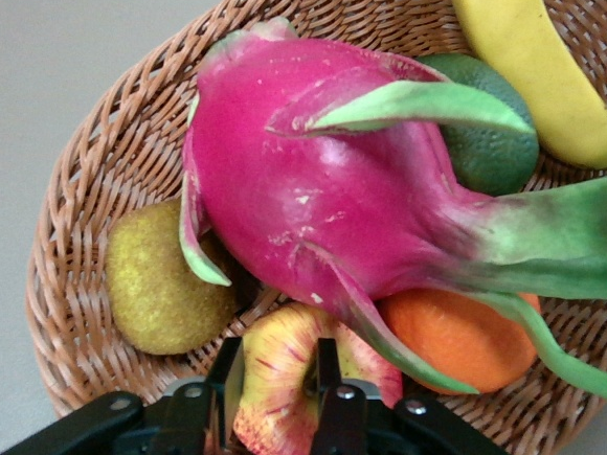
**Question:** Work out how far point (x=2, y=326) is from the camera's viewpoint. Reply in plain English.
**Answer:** Point (x=2, y=326) sits about 220 mm away.

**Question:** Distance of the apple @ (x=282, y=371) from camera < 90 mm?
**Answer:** No

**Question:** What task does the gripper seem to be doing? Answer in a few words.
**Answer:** grasping an apple in a basket

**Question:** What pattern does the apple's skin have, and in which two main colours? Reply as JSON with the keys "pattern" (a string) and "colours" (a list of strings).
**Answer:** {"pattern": "streaked", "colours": ["red", "yellow"]}

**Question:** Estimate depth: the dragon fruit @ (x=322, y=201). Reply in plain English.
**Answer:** 130 mm.

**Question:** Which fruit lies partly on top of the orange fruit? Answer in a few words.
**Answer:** the dragon fruit

